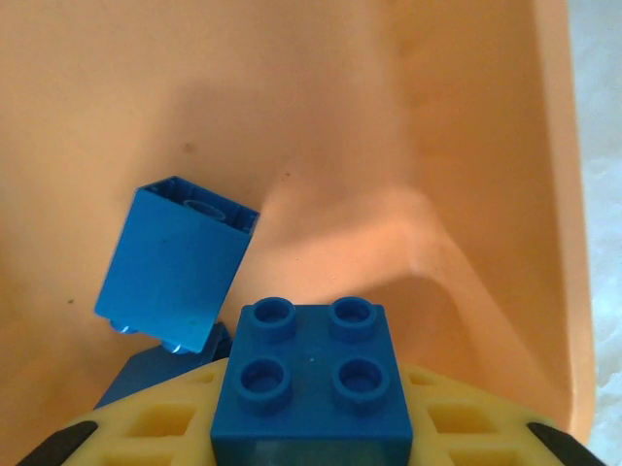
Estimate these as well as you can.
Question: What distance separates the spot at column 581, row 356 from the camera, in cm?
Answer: 8.1 centimeters, roughly.

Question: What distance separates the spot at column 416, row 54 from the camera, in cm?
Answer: 10.8 centimeters, roughly.

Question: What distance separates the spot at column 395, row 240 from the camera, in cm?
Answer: 13.8 centimeters, roughly.

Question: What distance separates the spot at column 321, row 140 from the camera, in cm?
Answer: 12.8 centimeters, roughly.

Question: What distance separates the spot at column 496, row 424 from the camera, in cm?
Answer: 6.6 centimeters, roughly.

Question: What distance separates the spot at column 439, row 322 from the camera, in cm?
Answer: 13.9 centimeters, roughly.

